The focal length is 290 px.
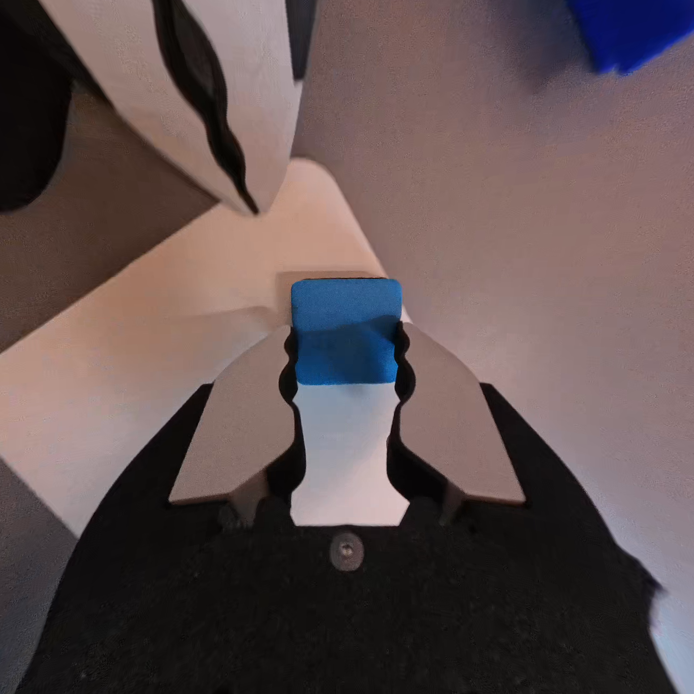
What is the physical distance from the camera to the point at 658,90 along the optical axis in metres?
0.139

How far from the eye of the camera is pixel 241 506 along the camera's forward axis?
0.208 ft

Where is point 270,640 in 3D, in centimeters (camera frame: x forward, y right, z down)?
(4.0, -1.1, 4.1)

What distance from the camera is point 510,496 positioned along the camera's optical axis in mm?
61

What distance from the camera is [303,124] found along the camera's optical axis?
13.7 cm

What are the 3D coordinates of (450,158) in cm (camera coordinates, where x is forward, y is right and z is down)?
(14.2, 5.1, -9.2)

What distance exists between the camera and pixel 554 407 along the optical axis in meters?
0.170

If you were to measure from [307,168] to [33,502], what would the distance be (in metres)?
0.243

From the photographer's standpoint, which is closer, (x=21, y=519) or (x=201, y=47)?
(x=201, y=47)

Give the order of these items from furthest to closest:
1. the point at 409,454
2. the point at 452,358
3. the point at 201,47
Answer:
the point at 201,47 > the point at 452,358 > the point at 409,454

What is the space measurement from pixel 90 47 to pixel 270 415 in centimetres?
11.1

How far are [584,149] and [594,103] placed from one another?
0.065 ft

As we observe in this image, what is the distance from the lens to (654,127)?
0.142m

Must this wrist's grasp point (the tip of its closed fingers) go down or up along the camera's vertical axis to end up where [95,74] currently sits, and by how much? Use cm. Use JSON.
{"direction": "up", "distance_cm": 7.0}

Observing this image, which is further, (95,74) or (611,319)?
(611,319)

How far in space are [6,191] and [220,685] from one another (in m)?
0.201

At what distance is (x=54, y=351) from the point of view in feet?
0.502

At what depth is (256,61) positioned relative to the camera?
8.5 cm

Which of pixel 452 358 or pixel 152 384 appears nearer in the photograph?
pixel 452 358

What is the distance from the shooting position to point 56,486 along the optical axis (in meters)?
0.168

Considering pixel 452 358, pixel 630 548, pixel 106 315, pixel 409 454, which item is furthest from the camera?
pixel 630 548

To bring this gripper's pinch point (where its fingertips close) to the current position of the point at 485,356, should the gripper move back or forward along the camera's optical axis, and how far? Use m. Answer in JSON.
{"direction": "forward", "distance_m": 0.019}

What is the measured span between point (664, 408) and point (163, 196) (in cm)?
29.9

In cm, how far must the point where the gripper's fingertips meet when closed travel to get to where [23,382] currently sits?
17.5

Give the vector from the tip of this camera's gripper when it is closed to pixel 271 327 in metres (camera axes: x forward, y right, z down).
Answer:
(0.011, -0.040, -0.002)

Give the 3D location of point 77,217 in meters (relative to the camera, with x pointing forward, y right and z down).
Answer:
(0.141, -0.131, -0.063)

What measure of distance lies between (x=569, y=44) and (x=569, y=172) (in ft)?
0.177
